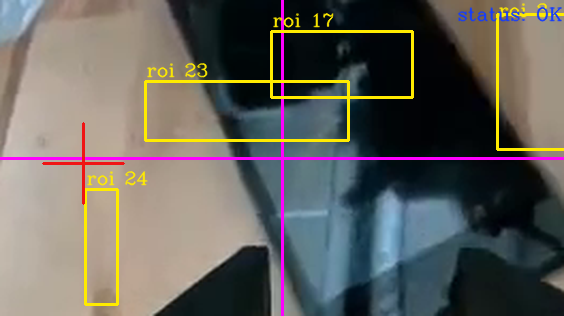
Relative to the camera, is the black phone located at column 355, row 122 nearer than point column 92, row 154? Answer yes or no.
Yes.

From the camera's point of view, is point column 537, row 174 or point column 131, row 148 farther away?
Point column 131, row 148.

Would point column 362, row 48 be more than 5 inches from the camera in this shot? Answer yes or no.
Yes.

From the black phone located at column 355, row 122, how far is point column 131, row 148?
3.1 inches.

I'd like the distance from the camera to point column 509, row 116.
7.7 inches.

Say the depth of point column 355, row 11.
8.6 inches.

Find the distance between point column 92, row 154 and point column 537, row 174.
5.6 inches.

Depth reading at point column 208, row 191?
8.6 inches.

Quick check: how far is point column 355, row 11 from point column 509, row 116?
2.3 inches.

